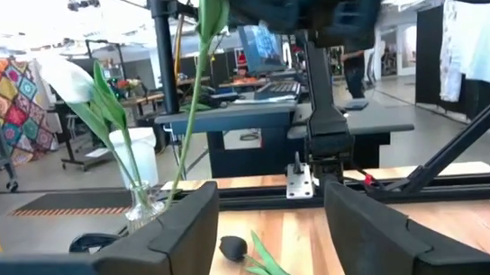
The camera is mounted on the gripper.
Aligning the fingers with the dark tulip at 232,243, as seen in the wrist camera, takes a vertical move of 9 in down.
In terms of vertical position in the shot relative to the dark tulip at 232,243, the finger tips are further up.
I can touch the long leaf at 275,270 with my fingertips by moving 1 in right, 9 in down and 8 in forward.
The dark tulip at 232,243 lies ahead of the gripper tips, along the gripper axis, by 10 in.
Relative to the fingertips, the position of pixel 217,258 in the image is lower.
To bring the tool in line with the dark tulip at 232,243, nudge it left.
